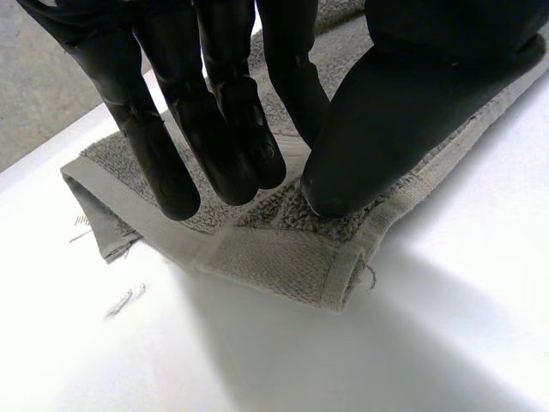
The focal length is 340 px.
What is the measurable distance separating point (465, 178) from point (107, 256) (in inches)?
8.49

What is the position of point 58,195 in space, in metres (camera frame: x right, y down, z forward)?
(-0.233, -0.015, 0.359)

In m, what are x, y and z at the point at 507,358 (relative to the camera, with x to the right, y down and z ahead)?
(0.067, 0.043, 0.097)

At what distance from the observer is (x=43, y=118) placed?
1.978ft

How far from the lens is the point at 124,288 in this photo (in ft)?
0.639

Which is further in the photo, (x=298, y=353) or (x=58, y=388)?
(x=58, y=388)

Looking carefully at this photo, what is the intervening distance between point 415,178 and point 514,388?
0.078 metres

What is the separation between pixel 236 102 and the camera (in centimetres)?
13.6

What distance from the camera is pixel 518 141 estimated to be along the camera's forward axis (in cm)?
14.6

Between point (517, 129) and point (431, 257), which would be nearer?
point (431, 257)

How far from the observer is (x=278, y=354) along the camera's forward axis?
4.98 inches

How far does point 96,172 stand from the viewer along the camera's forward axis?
0.810ft

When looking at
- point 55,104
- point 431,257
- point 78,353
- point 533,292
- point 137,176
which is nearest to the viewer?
point 533,292

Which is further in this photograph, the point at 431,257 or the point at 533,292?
the point at 431,257

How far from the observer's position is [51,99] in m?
0.600

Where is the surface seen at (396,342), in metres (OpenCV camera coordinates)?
(0.040, 0.045, 0.112)

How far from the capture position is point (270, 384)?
0.394ft

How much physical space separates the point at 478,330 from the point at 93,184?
0.246 metres

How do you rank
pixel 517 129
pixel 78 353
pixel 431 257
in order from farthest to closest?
pixel 78 353, pixel 517 129, pixel 431 257

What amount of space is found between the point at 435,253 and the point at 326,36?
248mm

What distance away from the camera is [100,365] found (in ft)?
0.534

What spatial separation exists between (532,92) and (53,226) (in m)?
0.366

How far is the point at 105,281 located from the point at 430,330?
18.5cm
